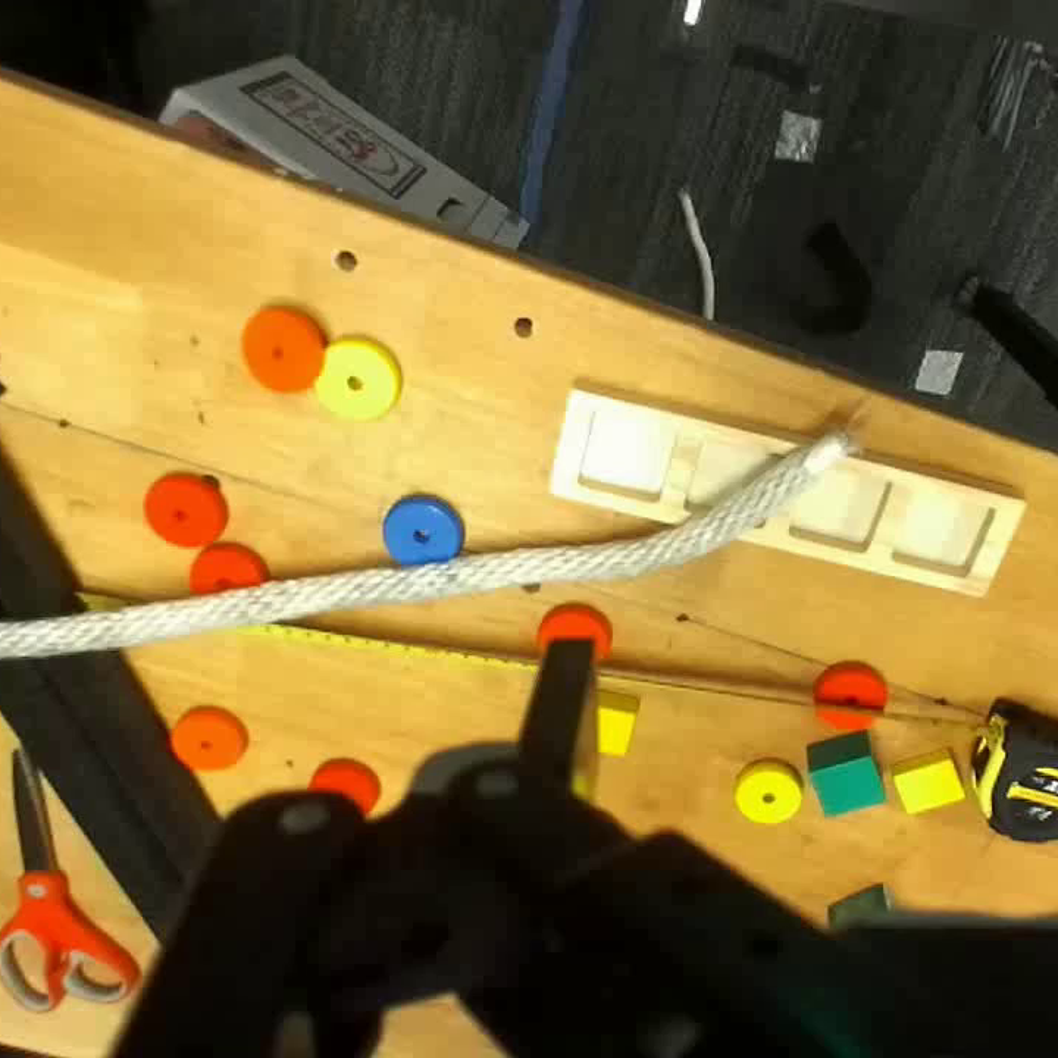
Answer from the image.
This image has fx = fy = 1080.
Prompt: To guard the orange-red disc seen at (184, 504) against a sideways collision with the yellow block seen at (927, 783), on which side of the orange-red disc seen at (184, 504) should a bumper go, right or left?
Response: Right.

Prompt: If each object's y is its pixel distance from the top edge of the image, which is farther from zero, the orange-red disc seen at (184, 504) or the yellow block seen at (927, 783)?
Response: The yellow block.

Prompt: Suppose the yellow block seen at (927, 783) gets packed so it sits right over the orange-red disc seen at (184, 504). In the photo, does the yellow block seen at (927, 783) move left or right?
Response: Left.

